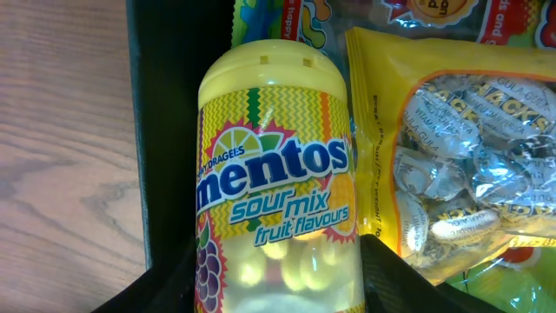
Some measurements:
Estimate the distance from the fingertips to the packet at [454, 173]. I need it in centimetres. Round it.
The packet at [454, 173] is 6 centimetres away.

